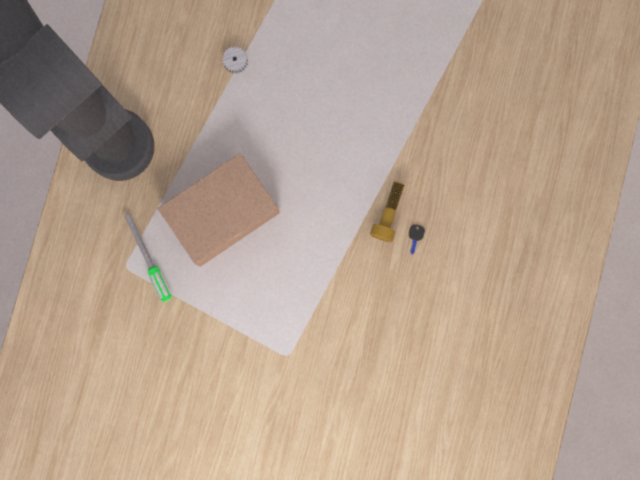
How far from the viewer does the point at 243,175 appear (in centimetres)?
111.5

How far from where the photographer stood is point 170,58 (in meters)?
1.183

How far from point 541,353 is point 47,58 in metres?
0.708

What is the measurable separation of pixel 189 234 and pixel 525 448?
1.636 feet

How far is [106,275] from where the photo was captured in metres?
1.157

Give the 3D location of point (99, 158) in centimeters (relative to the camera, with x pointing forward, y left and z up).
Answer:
(113.6, 27.7, 10.2)

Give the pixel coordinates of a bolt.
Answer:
[388, 215]

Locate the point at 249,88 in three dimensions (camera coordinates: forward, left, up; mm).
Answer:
(1180, 92, 198)

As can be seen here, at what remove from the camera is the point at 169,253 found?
1.160 m

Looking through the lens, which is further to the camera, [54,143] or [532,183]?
[54,143]

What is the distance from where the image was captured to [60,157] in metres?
1.171

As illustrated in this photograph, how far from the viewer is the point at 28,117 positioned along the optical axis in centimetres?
76.3

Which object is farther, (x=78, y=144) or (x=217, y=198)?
(x=217, y=198)

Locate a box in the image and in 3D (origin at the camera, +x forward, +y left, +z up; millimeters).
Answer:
(219,210), at (1111, 123, 36)

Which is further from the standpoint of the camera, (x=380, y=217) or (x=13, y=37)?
(x=380, y=217)

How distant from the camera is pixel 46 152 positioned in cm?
196.7

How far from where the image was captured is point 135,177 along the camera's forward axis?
46.02 inches

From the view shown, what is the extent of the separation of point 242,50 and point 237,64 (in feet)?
0.064

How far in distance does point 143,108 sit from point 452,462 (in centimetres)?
60.2
